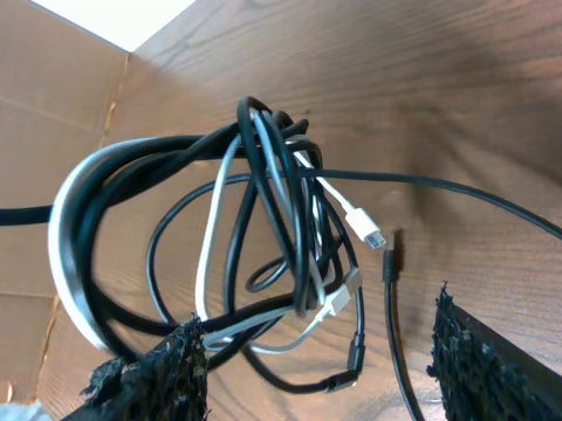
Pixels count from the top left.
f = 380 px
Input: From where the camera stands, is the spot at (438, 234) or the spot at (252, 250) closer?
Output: the spot at (438, 234)
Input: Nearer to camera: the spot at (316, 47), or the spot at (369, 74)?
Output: the spot at (369, 74)
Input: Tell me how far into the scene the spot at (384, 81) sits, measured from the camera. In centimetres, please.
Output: approximately 31.9cm
